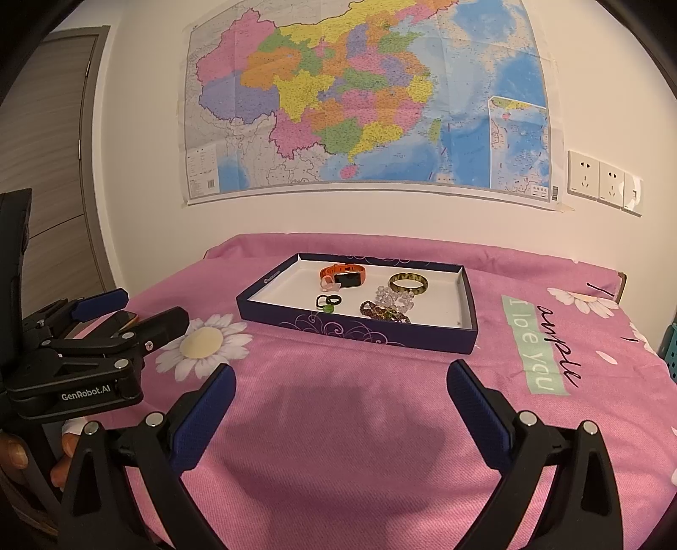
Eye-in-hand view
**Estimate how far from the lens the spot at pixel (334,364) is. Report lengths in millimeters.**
255 mm

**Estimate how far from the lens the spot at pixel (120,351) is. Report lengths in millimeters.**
87 mm

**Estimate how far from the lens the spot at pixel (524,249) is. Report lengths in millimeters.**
422 mm

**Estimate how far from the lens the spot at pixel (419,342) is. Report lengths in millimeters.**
262 mm

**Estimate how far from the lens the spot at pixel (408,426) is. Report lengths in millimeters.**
182 mm

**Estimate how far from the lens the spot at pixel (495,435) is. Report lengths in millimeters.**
61 mm

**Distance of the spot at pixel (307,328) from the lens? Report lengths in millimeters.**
305 mm

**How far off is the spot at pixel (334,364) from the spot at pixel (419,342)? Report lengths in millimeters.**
92 mm

